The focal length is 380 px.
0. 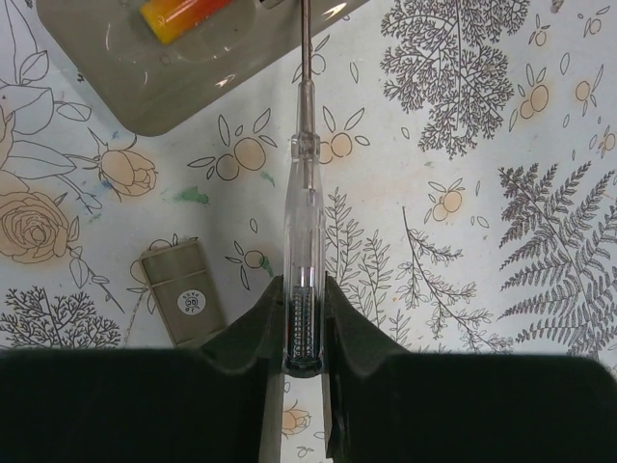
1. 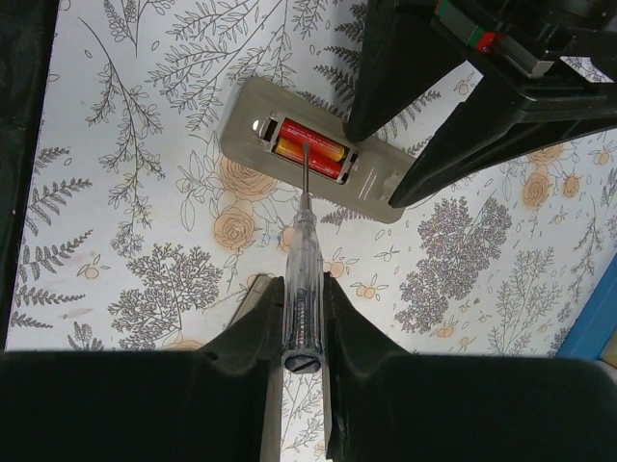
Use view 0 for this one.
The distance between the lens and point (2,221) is 12.9 cm.
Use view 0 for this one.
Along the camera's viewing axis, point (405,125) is 15.6 cm out.
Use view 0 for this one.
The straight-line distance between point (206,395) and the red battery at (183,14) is 11.8 cm.
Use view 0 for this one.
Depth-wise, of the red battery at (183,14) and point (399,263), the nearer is the red battery at (183,14).
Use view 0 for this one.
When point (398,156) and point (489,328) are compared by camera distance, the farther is point (489,328).
